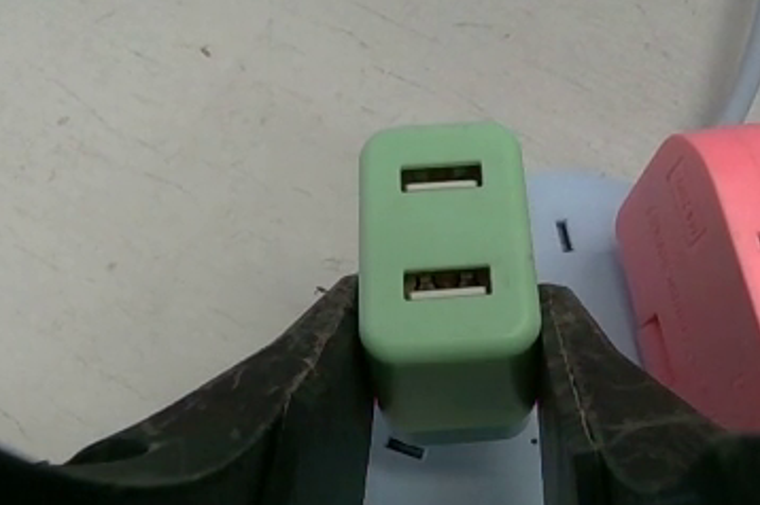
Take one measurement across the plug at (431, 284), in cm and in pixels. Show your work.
Actual span: about 2.5 cm
Endpoints: (358, 290), (536, 277)
Apparent span = sqrt((536 - 358)^2 + (290 - 277)^2) = 178 px
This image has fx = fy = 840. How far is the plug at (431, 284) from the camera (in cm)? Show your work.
Distance = focal length * actual span / apparent span = 840 * 2.5 / 178 = 11.8 cm
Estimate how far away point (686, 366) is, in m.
0.154
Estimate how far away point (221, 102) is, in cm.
23.5
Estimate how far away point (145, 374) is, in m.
0.203
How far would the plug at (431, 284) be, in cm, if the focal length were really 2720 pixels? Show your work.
Distance = focal length * actual span / apparent span = 2720 * 2.5 / 178 = 38.2 cm
